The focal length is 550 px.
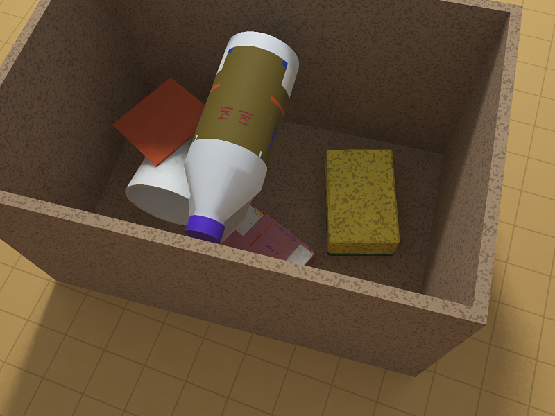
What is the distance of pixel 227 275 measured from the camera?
38.1 cm

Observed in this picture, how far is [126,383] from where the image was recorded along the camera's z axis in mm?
532

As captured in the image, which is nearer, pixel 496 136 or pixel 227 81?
pixel 496 136

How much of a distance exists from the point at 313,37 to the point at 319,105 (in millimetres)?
104

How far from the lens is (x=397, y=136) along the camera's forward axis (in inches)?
24.29

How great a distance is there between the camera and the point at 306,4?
0.48 m

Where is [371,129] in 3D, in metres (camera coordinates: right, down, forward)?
(0.106, -0.089, 0.617)

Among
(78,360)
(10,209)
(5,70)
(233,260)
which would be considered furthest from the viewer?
(78,360)

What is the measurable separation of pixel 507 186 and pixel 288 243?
257 millimetres

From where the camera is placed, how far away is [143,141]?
0.55 m

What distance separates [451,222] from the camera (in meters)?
0.47

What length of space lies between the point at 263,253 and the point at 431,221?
0.612 feet

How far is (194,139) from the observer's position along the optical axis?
0.45m

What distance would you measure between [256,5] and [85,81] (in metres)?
0.18

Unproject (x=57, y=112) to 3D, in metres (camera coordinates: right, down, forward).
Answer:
(-0.199, -0.086, 0.495)

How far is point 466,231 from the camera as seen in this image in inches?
15.72

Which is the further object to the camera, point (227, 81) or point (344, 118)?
point (344, 118)
